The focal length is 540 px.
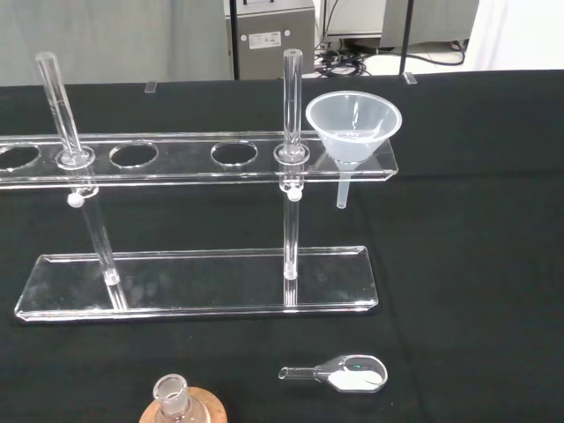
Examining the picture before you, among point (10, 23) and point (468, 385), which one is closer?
point (468, 385)

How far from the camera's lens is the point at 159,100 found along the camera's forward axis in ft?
3.188

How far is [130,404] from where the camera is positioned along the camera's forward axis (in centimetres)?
52.0

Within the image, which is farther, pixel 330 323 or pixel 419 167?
pixel 419 167

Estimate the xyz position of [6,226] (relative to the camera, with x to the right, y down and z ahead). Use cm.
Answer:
(-36.3, 1.9, 71.0)

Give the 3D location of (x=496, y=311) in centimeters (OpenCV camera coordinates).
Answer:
(23.9, 11.2, 61.3)

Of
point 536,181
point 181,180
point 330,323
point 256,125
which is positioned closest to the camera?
point 181,180

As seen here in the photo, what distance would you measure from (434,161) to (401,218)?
15.3 centimetres

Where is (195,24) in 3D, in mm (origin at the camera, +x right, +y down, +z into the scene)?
(-311, -657, 1887)

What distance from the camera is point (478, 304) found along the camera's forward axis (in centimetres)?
61.9

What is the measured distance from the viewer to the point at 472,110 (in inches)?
37.80

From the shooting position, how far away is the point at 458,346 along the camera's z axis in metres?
0.575

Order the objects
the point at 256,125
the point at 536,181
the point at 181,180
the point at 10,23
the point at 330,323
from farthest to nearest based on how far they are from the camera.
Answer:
the point at 10,23
the point at 256,125
the point at 536,181
the point at 330,323
the point at 181,180

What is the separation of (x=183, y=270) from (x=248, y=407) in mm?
196

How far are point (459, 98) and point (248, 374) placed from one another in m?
0.683

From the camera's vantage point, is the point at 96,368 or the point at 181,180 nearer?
the point at 181,180

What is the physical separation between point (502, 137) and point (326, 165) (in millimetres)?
502

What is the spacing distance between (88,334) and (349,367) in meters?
0.279

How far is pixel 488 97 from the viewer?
99.7cm

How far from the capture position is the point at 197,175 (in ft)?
1.622

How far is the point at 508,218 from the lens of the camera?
73.7 cm

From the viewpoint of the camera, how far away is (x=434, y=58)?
248.9 centimetres

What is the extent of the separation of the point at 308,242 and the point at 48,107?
1.820ft
